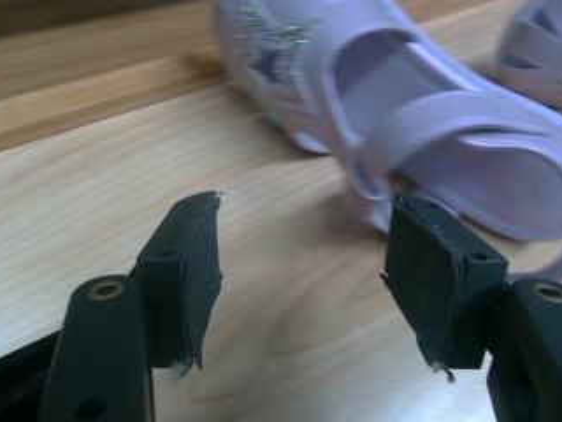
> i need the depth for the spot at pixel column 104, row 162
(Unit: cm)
16.4 centimeters
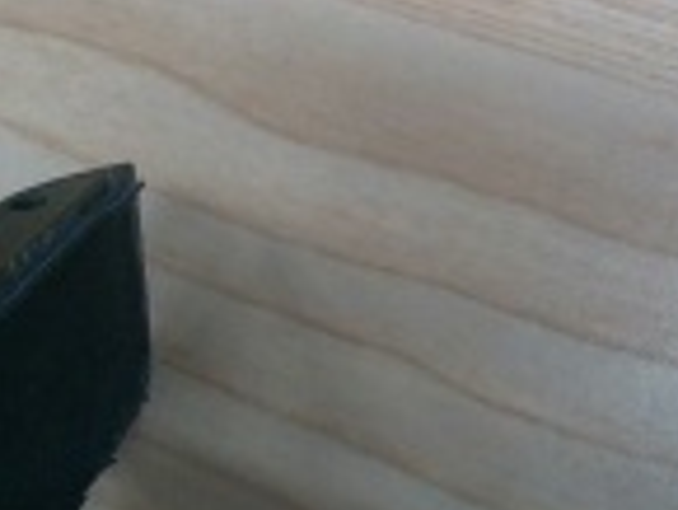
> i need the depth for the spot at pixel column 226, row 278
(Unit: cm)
10.7 centimeters
